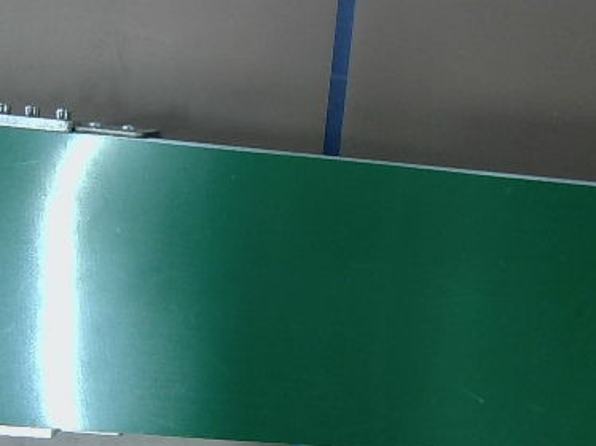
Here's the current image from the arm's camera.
the surface at x=137, y=191 depth from viewpoint ... 36 centimetres
the surface at x=542, y=42 depth (from camera) ... 43 centimetres
depth of the surface at x=117, y=325 ... 37 centimetres
line length the surface at x=419, y=254 to the surface at x=117, y=325 ... 16 centimetres
the surface at x=21, y=126 distance from lens ... 35 centimetres
the surface at x=419, y=254 distance from viewpoint ... 38 centimetres
